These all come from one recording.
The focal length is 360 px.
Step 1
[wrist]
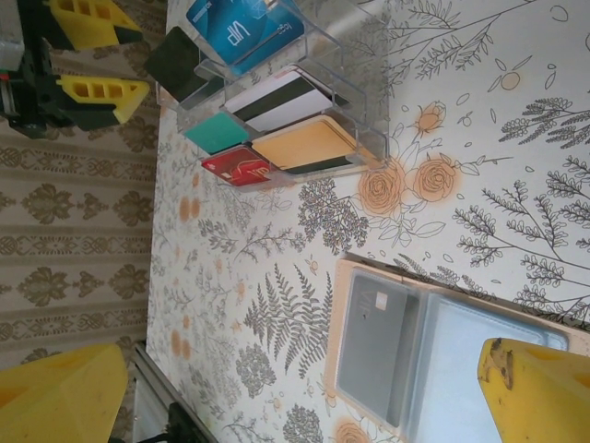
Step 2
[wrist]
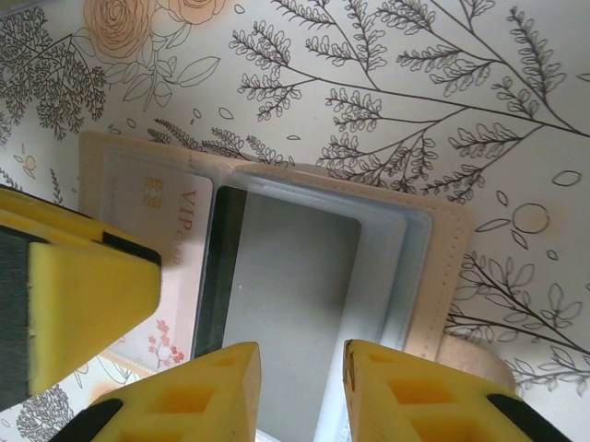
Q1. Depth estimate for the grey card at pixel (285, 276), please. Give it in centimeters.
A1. 12.3 centimeters

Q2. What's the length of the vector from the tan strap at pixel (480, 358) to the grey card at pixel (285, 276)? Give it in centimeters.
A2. 6.6 centimeters

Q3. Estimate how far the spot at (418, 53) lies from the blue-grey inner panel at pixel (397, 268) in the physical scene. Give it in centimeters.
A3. 6.7 centimeters

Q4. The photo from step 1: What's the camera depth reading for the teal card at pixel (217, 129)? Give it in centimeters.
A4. 31.9 centimeters

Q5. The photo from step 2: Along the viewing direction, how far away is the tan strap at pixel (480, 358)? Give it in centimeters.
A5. 11.1 centimeters

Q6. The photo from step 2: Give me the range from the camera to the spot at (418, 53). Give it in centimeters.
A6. 10.8 centimeters

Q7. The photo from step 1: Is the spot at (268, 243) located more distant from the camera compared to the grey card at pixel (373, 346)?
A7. yes

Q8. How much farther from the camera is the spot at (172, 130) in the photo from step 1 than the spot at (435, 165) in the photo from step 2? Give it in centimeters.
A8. 47.6 centimeters

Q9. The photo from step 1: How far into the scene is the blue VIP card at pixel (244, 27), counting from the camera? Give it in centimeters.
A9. 23.5 centimeters

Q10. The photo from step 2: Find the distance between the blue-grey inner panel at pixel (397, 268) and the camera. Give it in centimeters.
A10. 11.6 centimeters

